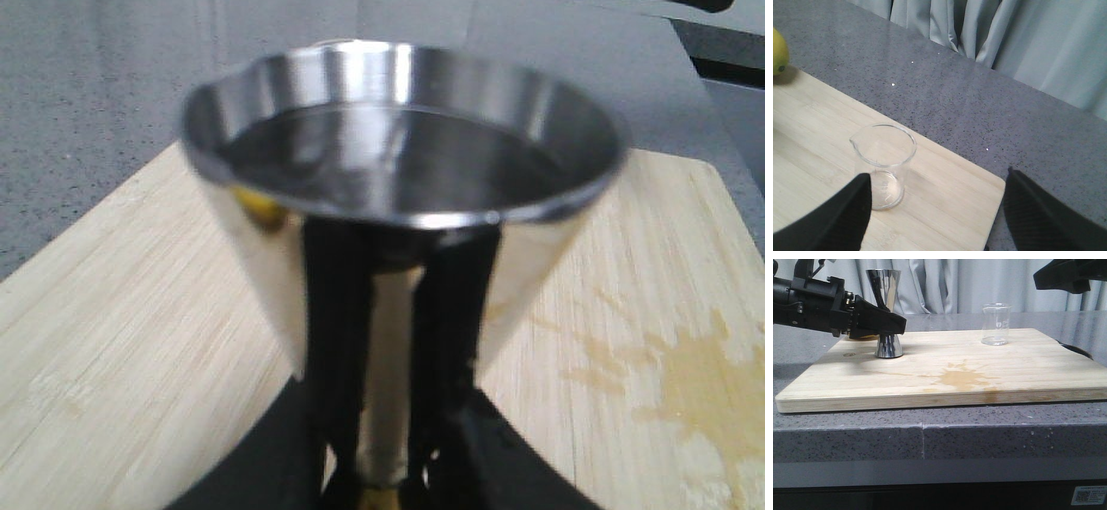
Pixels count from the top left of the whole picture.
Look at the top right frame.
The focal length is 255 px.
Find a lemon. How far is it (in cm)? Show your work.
Position in the image: (779, 52)
Edges: (781, 34), (781, 73)
Apparent span = 73 - 34 = 39 px
True span ≈ 5.1 cm
Distance = focal length * true span / apparent span = 255 * 5.1 / 39 = 33.3 cm
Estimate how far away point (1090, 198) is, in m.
0.33
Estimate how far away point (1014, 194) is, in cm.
10.3
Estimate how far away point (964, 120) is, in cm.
39.7
